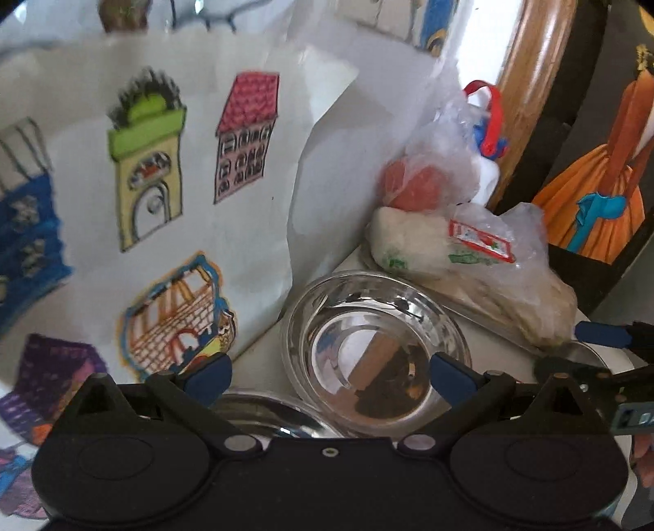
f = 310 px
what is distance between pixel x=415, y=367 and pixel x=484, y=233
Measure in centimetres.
17.3 cm
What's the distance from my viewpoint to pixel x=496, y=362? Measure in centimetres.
28.2 cm
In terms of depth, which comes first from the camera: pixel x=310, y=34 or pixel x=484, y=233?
pixel x=310, y=34
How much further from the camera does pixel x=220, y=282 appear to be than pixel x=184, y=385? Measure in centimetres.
7.8 cm
